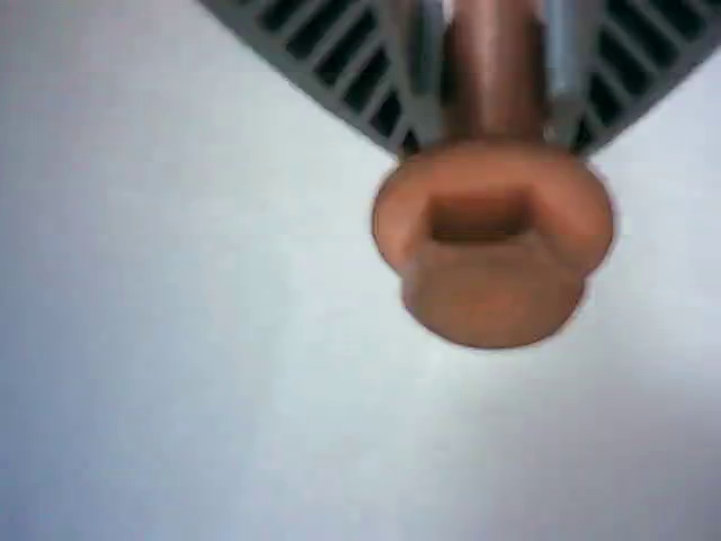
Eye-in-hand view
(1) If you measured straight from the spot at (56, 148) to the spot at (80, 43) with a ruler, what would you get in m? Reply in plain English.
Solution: It comes to 0.031 m.
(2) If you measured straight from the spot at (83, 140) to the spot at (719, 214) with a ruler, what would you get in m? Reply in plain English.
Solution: It comes to 0.166 m.
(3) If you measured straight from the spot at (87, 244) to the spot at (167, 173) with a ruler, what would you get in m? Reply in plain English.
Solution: It comes to 0.039 m.
